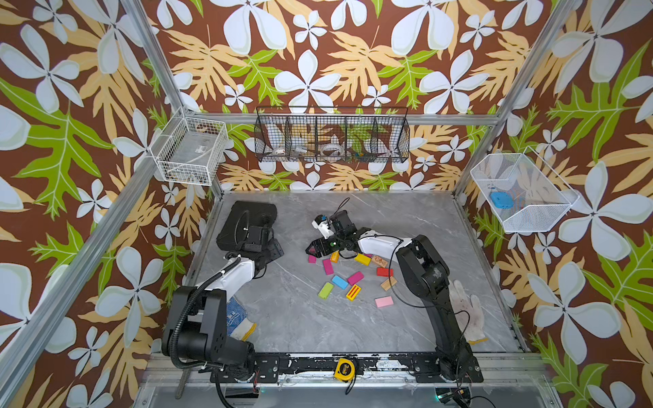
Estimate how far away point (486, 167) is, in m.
1.058
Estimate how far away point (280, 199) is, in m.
1.208
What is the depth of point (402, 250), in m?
0.598
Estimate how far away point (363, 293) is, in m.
0.912
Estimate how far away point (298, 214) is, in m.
1.147
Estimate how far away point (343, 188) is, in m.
1.258
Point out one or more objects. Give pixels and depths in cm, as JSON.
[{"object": "blue block", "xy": [341, 283], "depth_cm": 92.2}, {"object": "magenta block", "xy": [327, 265], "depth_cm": 98.2}, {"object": "green block", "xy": [323, 293], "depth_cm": 90.2}, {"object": "yellow red striped block", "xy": [354, 292], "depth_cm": 90.1}, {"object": "tan wooden block", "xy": [386, 285], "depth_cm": 92.1}, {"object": "patterned wooden block", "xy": [376, 259], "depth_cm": 97.7}]
